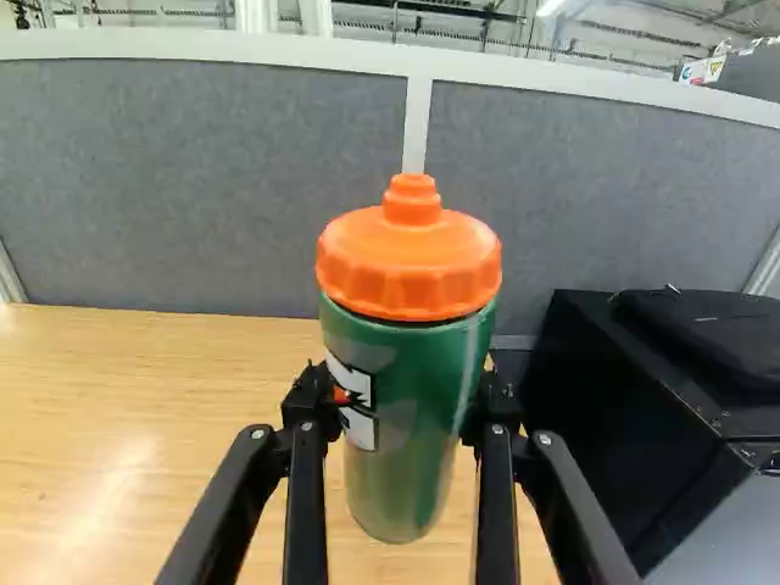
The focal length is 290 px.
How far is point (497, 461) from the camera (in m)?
0.11
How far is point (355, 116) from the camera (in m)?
0.51
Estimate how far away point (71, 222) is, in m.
0.58
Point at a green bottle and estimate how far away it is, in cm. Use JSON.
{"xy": [407, 267], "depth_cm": 8.5}
